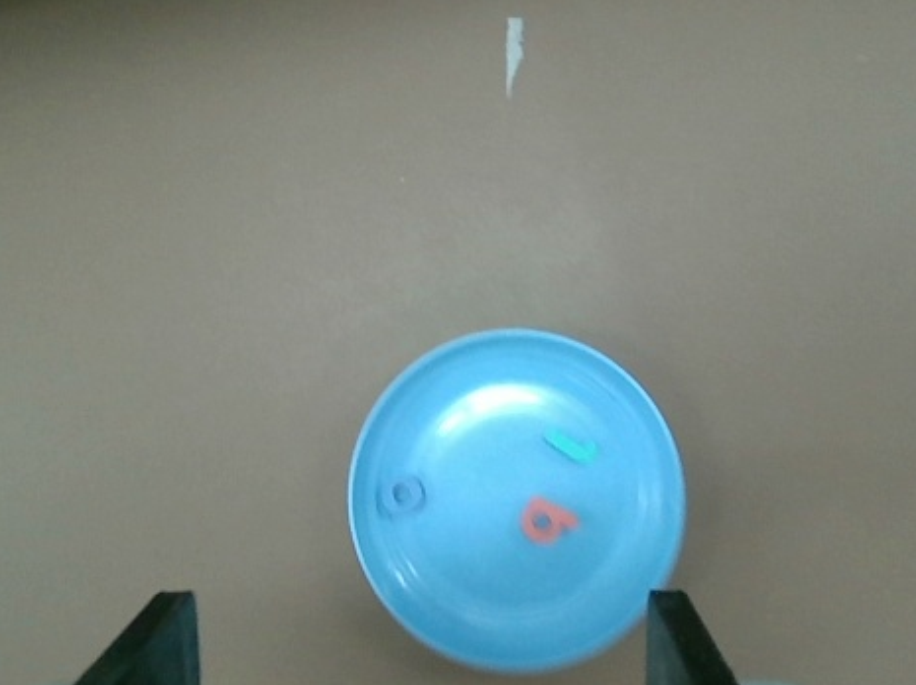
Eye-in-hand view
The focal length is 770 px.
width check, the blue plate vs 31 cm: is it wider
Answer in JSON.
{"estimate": false}
